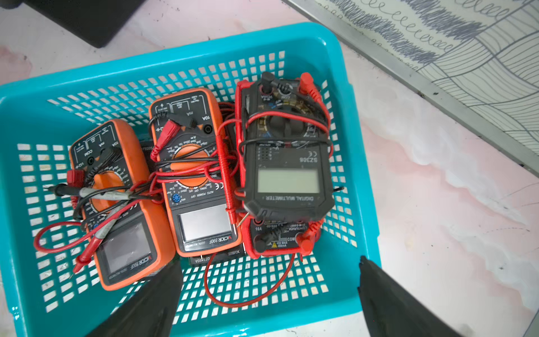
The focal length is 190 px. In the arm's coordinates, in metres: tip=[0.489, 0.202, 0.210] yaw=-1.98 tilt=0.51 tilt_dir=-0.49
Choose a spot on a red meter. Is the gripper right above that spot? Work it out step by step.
Red meter: at (277, 242)
Going straight down, the gripper lands at: (264, 225)
Gap right in the image ≈ 0.013 m
Gap up in the image ≈ -0.015 m
Image right, in the arm's axes = (cos(yaw), sin(yaw)) = (cos(-1.98), sin(-1.98)) = (-0.398, -0.917)
Image up, in the arm's axes = (-sin(yaw), cos(yaw)) = (0.917, -0.398)
Move = gap right * image right + gap up * image up = 0.013 * (-0.398, -0.917) + (-0.015) * (0.917, -0.398) = (-0.019, -0.006) m
Target = tip + move = (0.489, 0.202) + (-0.019, -0.006) = (0.470, 0.196) m
Distance to move = sqrt((-0.019)^2 + (-0.006)^2) = 0.01992 m
Lined up (within 0.02 m)? 0.01992 < 0.02, so yes
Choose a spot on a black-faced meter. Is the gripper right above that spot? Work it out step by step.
Black-faced meter: at (286, 163)
Going straight down, the gripper lands at: (264, 225)
Gap right in the image ≈ 0.016 m
Gap up in the image ≈ 0.054 m
Image right, in the arm's axes = (cos(yaw), sin(yaw)) = (cos(-1.98), sin(-1.98)) = (-0.398, -0.917)
Image up, in the arm's axes = (-sin(yaw), cos(yaw)) = (0.917, -0.398)
Move = gap right * image right + gap up * image up = 0.016 * (-0.398, -0.917) + 0.054 * (0.917, -0.398) = (0.043, -0.036) m
Target = tip + move = (0.489, 0.202) + (0.043, -0.036) = (0.532, 0.166) m
Distance to move = sqrt(0.043^2 + (-0.036)^2) = 0.056 m
Lined up (within 0.02 m)? 0.056 >= 0.02, so no
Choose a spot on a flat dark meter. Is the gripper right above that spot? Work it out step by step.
Flat dark meter: at (216, 258)
Going straight down, the gripper lands at: (264, 225)
Gap right in the image ≈ -0.063 m
Gap up in the image ≈ -0.059 m
Image right, in the arm's axes = (cos(yaw), sin(yaw)) = (cos(-1.98), sin(-1.98)) = (-0.398, -0.917)
Image up, in the arm's axes = (-sin(yaw), cos(yaw)) = (0.917, -0.398)
Move = gap right * image right + gap up * image up = -0.063 * (-0.398, -0.917) + (-0.059) * (0.917, -0.398) = (-0.029, 0.081) m
Target = tip + move = (0.489, 0.202) + (-0.029, 0.081) = (0.460, 0.283) m
Distance to move = sqrt((-0.029)^2 + 0.081^2) = 0.086 m
Lined up (within 0.02 m)? 0.086 >= 0.02, so no
